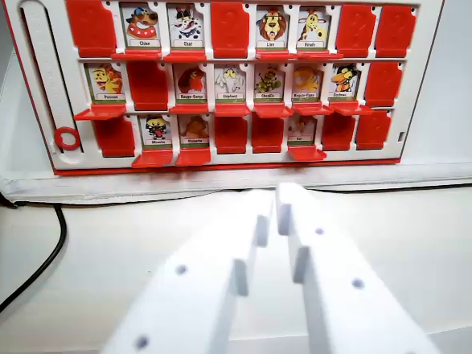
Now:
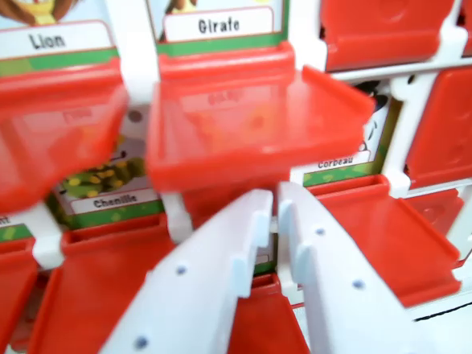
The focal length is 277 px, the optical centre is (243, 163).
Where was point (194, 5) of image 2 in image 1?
[305, 39]
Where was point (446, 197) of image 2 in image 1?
[382, 114]
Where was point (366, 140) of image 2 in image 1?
[350, 87]
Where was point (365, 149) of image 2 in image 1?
[350, 90]
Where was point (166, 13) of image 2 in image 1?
[298, 40]
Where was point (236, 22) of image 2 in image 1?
[314, 44]
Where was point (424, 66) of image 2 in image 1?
[364, 59]
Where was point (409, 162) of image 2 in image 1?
[365, 95]
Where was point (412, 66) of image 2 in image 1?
[361, 58]
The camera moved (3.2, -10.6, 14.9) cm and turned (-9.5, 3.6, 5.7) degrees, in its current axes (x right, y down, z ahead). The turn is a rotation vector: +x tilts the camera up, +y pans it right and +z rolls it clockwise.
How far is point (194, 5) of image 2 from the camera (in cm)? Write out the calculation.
In image 1: (305, 39)
Lens distortion: small
Corrected for the turn = (305, 39) rotated by (9.5, -3.6, -5.7) degrees = (276, -25)
Shift in x = 276 − 194 = 82 px
Pixels from centre = 276 − 243 = 33 px
Depth = (focal length × move right − pixels from centre × move ahead) / shift = (277 × 3.2 − 33 × 14.9) / 82 = (886.4 − 491.7) / 82 = 394.7 / 82 = 4.8 cm
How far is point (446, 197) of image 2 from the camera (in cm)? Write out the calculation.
In image 1: (382, 114)
Lens distortion: small
Corrected for the turn = (382, 114) rotated by (9.5, -3.6, -5.7) degrees = (359, 54)
Shift in y = 54 − 197 = -143 px
Pixels from centre = 54 − 163 = -109 px
Depth = (focal length × move down − pixels from centre × move ahead) / shift = (277 × (-10.6) − (-109) × 14.9) / (-143) = (-2936.2 − (-1624.1)) / (-143) = -1312.1 / (-143) = 9.2 cm
